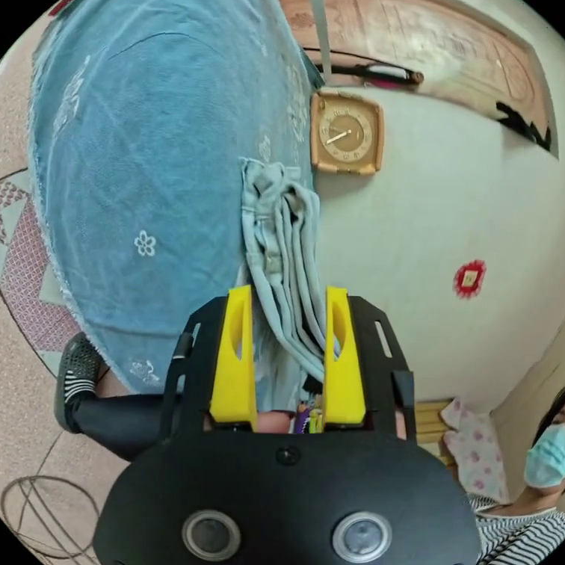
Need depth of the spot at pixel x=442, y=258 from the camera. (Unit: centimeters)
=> Maybe 102.4 cm.
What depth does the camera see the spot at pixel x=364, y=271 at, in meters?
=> About 1.204 m from the camera.
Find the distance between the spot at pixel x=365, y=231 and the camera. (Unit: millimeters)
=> Its depth is about 1089 mm.
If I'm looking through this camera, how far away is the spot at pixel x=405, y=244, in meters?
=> Maybe 1.058 m.
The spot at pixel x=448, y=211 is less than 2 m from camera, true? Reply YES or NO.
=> YES
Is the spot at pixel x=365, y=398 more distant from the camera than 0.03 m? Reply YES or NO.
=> YES
